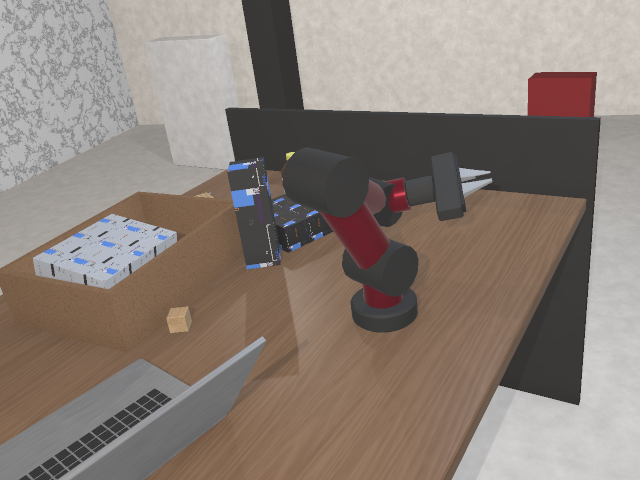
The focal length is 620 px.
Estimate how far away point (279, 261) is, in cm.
130.6
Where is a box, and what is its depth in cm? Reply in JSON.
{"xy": [254, 212], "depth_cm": 125.5}
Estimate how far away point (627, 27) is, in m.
3.702
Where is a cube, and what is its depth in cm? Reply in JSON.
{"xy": [179, 319], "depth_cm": 111.1}
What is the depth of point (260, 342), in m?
0.750
